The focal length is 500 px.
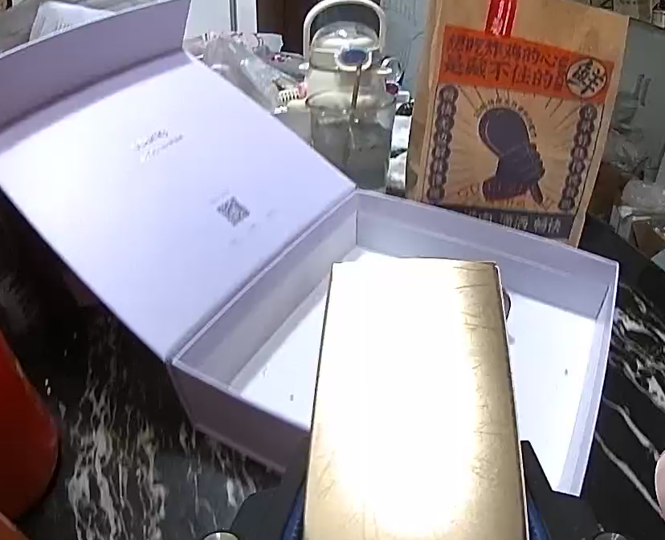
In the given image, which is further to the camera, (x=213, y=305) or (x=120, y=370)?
(x=120, y=370)

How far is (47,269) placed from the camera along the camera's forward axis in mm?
343

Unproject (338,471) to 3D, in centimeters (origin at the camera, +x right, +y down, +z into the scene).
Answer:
(0.0, 3.9, 9.1)

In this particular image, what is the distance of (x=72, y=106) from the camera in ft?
1.065

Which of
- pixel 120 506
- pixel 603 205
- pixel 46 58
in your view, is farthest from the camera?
pixel 603 205

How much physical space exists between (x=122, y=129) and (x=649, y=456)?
0.425 metres

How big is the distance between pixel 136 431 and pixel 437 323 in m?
0.250

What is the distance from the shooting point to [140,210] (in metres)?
0.301

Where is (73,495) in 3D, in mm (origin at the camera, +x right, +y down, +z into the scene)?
(-164, 129, 249)

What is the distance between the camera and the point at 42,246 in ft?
1.102

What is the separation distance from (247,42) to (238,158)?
1.942 feet

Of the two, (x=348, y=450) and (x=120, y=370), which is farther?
(x=120, y=370)

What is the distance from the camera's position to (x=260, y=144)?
381 millimetres

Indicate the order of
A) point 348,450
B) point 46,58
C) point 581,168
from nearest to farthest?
point 348,450 → point 46,58 → point 581,168

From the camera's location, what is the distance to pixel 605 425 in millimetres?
269

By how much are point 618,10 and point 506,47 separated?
7.380 feet

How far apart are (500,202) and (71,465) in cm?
37.4

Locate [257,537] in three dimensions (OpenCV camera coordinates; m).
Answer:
(-0.015, 0.048, 0.079)

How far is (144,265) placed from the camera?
0.924 ft

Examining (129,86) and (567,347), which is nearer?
(567,347)

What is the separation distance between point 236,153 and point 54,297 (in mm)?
185

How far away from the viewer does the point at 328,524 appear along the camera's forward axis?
0.084 meters

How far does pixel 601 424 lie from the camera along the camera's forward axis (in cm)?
27.0
